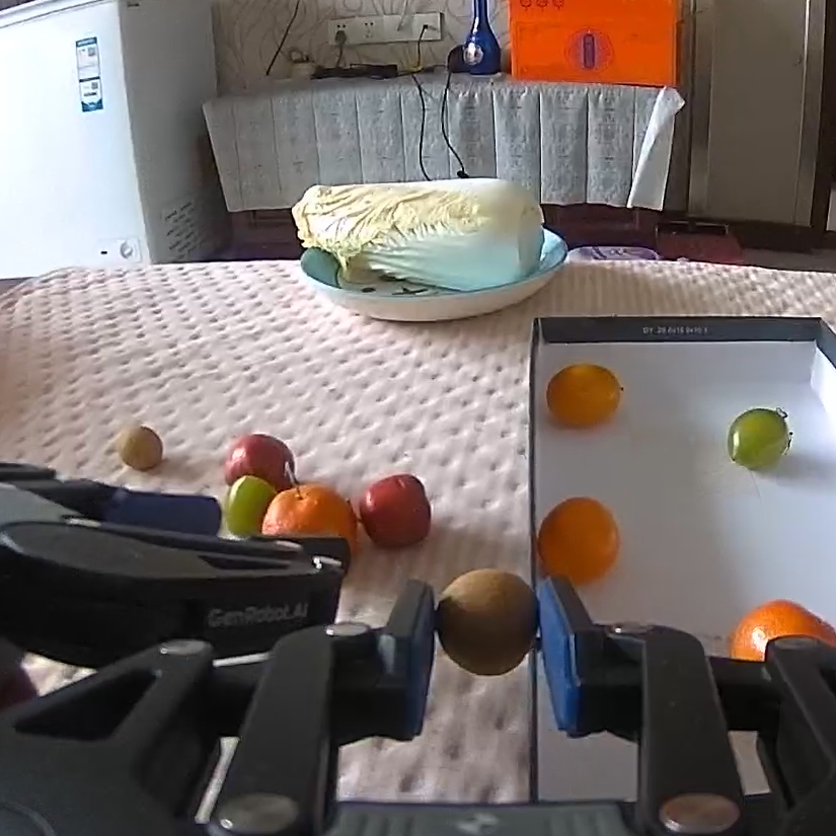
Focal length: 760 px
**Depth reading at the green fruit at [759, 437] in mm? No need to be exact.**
~338 mm.

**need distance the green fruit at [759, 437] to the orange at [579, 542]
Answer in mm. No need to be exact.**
~118 mm.

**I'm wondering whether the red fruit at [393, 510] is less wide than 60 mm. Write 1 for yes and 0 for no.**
1

